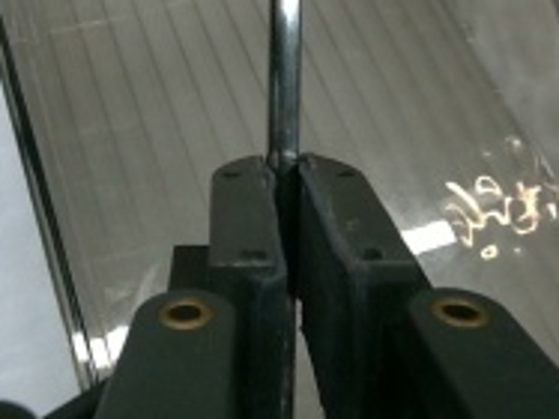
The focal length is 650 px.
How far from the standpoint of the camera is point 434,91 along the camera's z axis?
0.730 ft

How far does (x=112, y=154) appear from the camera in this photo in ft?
0.651

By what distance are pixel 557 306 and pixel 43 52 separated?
179 mm

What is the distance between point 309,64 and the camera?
0.220m

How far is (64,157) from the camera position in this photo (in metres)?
0.196

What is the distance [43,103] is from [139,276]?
0.066m

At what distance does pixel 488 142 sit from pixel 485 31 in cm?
4.1

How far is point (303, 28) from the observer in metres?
0.226

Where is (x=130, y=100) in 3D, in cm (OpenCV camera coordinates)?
(-4.9, -3.5, 20.6)

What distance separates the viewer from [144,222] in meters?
0.192

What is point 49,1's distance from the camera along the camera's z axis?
21.6 cm

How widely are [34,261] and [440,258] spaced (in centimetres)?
11.9

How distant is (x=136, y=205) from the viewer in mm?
193

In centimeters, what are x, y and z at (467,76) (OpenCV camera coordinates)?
(6.4, -4.6, 22.6)

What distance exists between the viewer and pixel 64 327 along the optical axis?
6.89 inches

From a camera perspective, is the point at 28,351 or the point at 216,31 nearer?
the point at 28,351

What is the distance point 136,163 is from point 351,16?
94 mm

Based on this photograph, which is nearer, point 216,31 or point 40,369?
point 40,369

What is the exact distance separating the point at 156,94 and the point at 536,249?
0.128m

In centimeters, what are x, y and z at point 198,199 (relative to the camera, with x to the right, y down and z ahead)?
(-2.5, -0.3, 19.8)
